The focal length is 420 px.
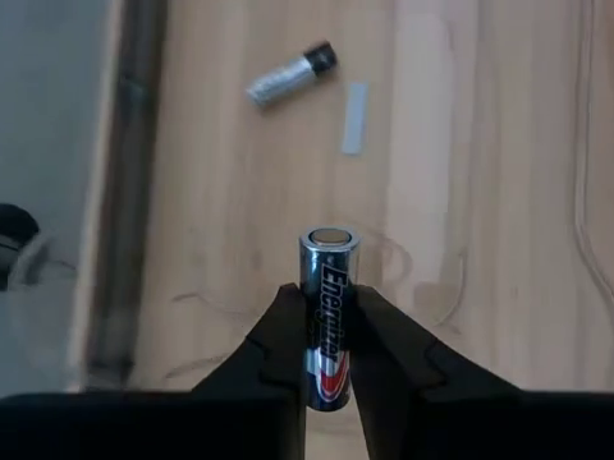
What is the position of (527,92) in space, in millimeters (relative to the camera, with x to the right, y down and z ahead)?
(103, -64, 198)

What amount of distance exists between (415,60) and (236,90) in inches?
3.57

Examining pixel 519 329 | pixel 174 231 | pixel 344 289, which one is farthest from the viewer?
pixel 174 231

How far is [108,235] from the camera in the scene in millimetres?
197

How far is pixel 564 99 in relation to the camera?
19.6cm

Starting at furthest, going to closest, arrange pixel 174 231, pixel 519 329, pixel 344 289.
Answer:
pixel 174 231 → pixel 519 329 → pixel 344 289

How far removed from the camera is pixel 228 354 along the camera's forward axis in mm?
205

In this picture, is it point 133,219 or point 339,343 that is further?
point 133,219

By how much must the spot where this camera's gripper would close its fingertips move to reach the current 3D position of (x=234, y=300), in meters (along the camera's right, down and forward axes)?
(-0.041, 0.016, 0.097)

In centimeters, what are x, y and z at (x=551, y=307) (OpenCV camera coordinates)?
(11.0, 3.5, 19.0)

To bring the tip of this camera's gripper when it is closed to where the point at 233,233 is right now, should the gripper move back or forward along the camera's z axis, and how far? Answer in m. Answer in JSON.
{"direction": "forward", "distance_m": 0.099}

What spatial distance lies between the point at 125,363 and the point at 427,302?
154 mm

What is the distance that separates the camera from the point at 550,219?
0.634ft

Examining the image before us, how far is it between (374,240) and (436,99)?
0.075m

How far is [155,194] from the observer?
214 mm

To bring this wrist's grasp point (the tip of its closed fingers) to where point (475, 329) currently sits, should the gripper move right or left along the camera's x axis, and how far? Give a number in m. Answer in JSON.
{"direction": "right", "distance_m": 0.072}

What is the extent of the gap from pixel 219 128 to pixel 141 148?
4.4 centimetres

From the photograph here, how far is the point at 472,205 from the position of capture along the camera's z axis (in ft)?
0.648

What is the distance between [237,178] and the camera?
0.211 m

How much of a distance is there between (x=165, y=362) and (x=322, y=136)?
0.140 m

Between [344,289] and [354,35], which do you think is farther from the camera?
[354,35]

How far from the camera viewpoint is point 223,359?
0.205 metres

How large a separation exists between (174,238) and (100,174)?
48mm

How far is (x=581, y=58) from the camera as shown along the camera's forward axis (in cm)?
19.7

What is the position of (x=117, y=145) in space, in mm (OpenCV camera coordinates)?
(-97, -43, 207)

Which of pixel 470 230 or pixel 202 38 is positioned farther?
pixel 202 38

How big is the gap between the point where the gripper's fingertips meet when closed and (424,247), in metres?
0.103
